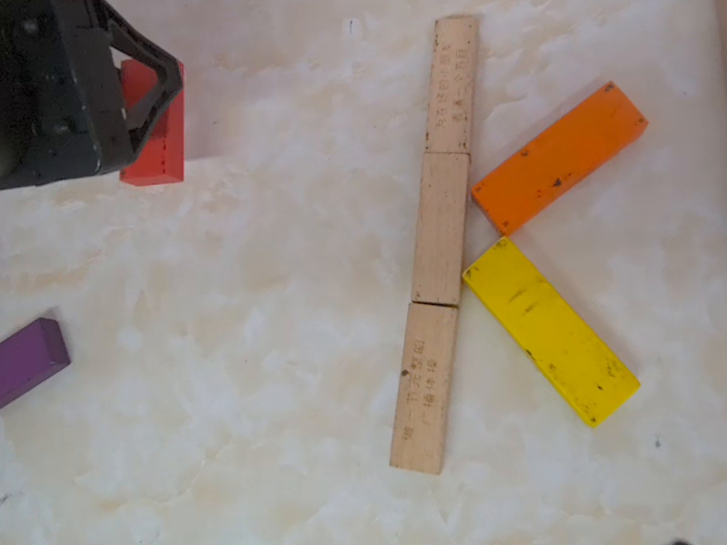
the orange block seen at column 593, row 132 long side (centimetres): 9.0
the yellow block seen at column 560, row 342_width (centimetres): 2.9
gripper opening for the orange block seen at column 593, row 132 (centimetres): 3.0
